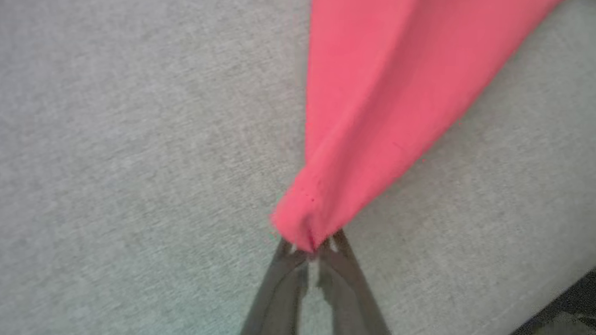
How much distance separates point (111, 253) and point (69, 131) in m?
0.057

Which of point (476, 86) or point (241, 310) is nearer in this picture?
point (241, 310)

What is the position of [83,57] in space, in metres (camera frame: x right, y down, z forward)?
(-0.099, -0.051, 0.135)

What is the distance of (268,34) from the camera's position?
0.479ft

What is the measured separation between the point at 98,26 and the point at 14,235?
0.102m

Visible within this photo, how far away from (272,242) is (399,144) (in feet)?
0.230

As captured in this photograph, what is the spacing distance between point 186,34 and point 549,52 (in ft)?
0.684

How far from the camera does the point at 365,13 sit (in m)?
0.141

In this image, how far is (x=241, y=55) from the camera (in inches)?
5.55

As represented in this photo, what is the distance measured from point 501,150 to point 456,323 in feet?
0.295

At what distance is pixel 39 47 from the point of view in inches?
5.37

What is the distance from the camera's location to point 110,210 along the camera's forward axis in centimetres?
11.4

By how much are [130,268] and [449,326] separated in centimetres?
13.5

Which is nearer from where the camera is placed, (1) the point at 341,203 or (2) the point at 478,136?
(1) the point at 341,203

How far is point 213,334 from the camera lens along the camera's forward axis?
10.2 centimetres

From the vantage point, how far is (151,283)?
0.349ft

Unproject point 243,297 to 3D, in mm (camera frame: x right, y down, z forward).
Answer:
(-22, 52, 108)

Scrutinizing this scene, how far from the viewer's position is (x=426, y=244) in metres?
0.121

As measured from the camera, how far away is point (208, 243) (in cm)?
11.3

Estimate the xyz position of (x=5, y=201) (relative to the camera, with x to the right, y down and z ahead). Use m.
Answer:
(-0.118, 0.013, 0.112)
